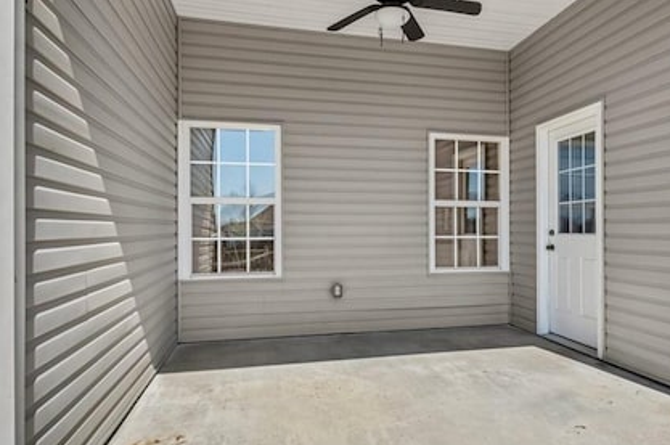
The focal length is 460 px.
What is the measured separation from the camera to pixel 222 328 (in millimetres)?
4490

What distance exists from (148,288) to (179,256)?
109 centimetres

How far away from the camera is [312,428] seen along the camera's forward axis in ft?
8.16

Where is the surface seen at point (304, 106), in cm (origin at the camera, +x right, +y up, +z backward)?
(-28, 115, -461)

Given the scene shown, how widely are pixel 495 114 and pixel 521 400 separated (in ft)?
10.7

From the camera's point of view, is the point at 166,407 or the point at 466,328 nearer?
the point at 166,407

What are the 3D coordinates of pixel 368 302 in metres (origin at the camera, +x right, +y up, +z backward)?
(0.37, -0.83, -4.70)

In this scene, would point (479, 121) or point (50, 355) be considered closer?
point (50, 355)

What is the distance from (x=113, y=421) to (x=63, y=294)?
97 cm

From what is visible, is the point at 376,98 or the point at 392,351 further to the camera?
the point at 376,98

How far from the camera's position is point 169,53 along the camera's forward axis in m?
4.16

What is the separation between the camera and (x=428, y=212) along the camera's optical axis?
15.8ft

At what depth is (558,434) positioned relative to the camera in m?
2.27

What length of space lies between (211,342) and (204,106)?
2225 mm

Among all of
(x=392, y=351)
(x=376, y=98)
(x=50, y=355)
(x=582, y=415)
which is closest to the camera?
(x=50, y=355)

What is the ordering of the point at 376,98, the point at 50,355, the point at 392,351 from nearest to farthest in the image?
the point at 50,355
the point at 392,351
the point at 376,98

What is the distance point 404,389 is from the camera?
3014mm

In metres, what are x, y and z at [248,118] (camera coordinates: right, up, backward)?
(-0.81, 1.00, -4.54)

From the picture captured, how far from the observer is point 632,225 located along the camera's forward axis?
322cm

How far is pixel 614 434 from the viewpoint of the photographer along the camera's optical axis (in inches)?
88.2

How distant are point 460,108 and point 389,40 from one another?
1029mm

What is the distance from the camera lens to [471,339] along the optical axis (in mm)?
4285

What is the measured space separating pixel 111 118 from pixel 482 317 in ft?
13.0
